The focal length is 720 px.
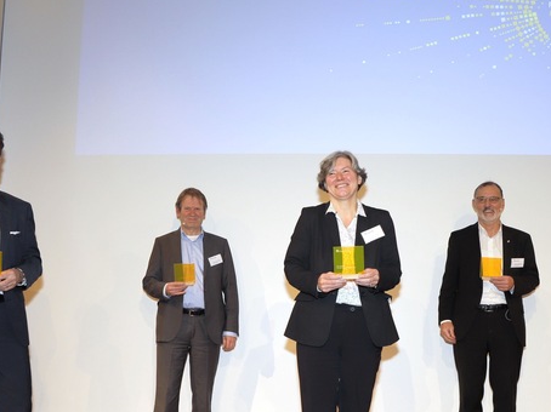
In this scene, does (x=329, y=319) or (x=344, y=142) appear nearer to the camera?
(x=329, y=319)

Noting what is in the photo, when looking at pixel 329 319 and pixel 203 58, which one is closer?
pixel 329 319

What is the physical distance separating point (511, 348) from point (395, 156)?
1.49 metres

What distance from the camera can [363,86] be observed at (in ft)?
16.1

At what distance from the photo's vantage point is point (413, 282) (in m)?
4.79

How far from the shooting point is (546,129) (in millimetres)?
4745

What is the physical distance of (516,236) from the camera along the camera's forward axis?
4320 mm

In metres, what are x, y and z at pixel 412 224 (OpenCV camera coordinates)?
(0.92, 0.13, 4.82)

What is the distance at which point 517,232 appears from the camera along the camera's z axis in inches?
171

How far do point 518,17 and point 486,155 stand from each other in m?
0.95

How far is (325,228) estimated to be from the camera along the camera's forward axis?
10.3ft

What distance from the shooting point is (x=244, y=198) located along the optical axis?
4.96m

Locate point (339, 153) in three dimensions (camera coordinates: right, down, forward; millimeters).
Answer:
(275, -226, 3111)

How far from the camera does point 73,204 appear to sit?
5.07 metres

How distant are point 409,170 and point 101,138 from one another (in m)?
2.12

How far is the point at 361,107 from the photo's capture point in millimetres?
4880

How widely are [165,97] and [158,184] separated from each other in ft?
1.96

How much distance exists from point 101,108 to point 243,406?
2252 mm

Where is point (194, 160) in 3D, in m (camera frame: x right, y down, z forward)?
(-0.55, -0.31, 4.98)

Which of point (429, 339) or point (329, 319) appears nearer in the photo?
point (329, 319)

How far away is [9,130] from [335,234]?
3.03 m
